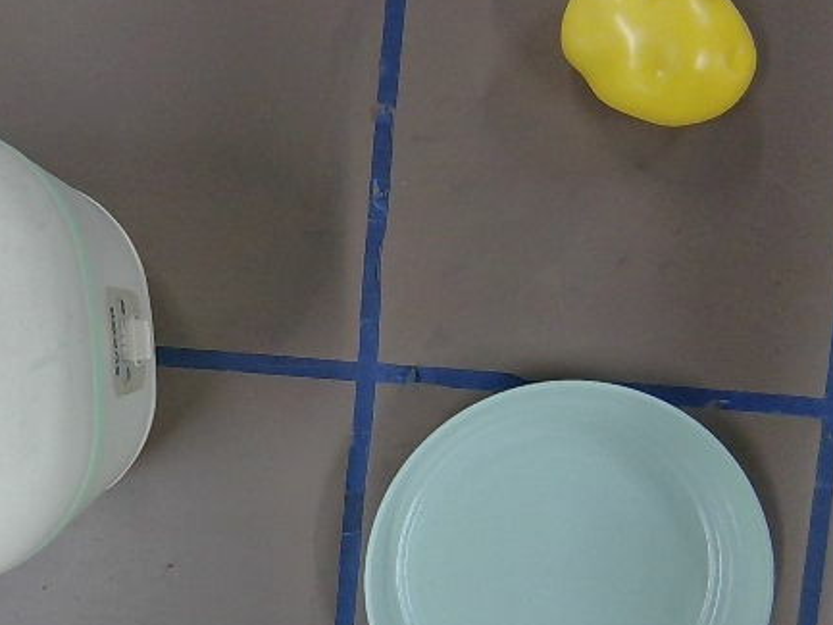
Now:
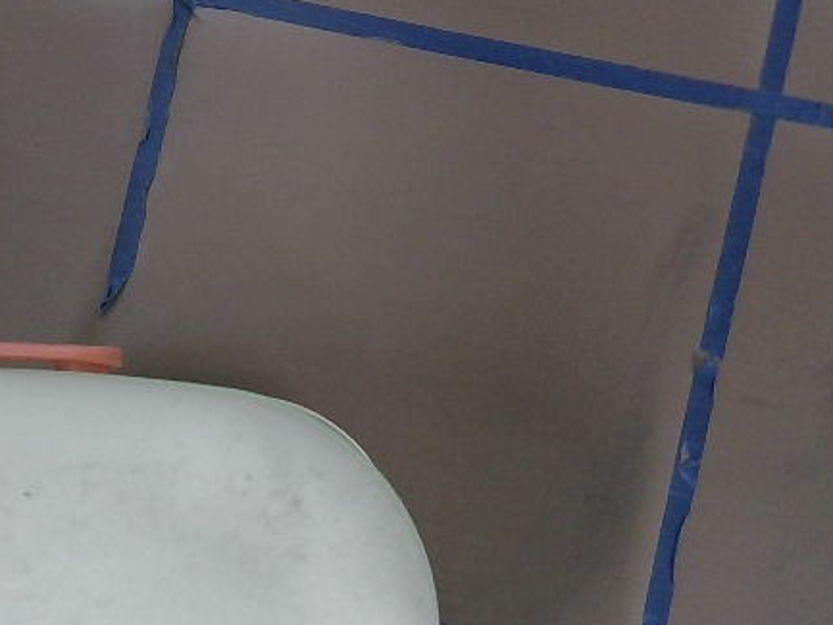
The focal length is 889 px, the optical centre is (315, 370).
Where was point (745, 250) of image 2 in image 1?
[402, 17]
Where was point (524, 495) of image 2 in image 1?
[255, 239]
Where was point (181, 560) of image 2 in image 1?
out of view
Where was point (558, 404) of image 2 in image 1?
[272, 163]
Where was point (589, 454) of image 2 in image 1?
[302, 199]
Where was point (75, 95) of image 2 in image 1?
out of view
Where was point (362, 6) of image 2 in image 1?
out of view
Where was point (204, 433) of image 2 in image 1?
out of view
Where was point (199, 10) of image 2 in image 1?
out of view
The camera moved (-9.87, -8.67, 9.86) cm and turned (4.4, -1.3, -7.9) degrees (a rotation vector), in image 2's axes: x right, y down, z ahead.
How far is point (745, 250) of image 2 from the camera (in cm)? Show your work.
Same point in image 1: (402, 17)
Lens distortion: small
Corrected for the turn = (402, 17) rotated by (-4.4, 1.3, 7.9) degrees = (462, 109)
Disparity in x = 462 − 745 = -283 px
Pixels from centre = 462 − 315 = 147 px
Depth = (focal length × move right − pixels from centre × move ahead) / disparity = (889 × (-9.87) − 147 × 9.86) / (-283) = (-8774.43 − 1449.42) / (-283) = -10223.85 / (-283) = 36.1 cm
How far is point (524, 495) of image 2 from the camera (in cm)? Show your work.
Same point in image 1: (255, 239)
Lens distortion: small
Corrected for the turn = (255, 239) rotated by (-4.4, 1.3, 7.9) degrees = (289, 302)
Disparity in x = 289 − 524 = -235 px
Pixels from centre = 289 − 315 = -26 px
Depth = (focal length × move right − pixels from centre × move ahead) / disparity = (889 × (-9.87) − (-26) × 9.86) / (-235) = (-8774.43 − (-256.36)) / (-235) = -8518.07 / (-235) = 36.2 cm
